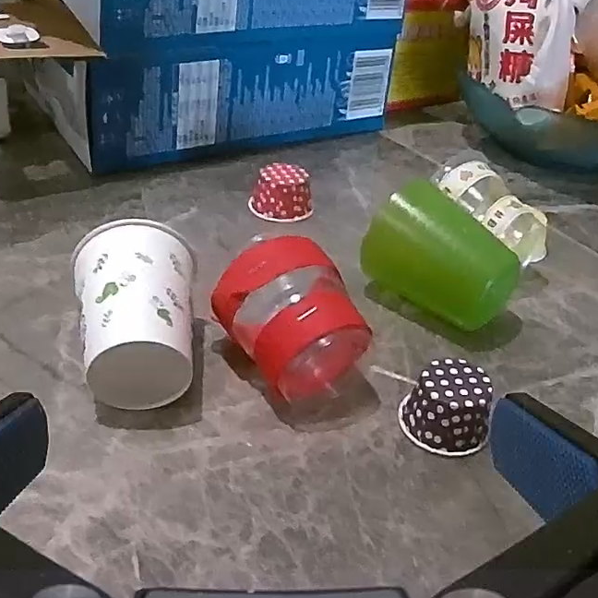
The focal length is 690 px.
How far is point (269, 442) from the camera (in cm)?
33.1
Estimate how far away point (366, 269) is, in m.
0.436
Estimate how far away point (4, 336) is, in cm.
38.3
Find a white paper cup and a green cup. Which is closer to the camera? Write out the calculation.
White paper cup: pixel (131, 269), depth ≈ 34.5 cm
Green cup: pixel (424, 247), depth ≈ 40.5 cm
Compare the depths: 34.5 < 40.5
Closer: white paper cup
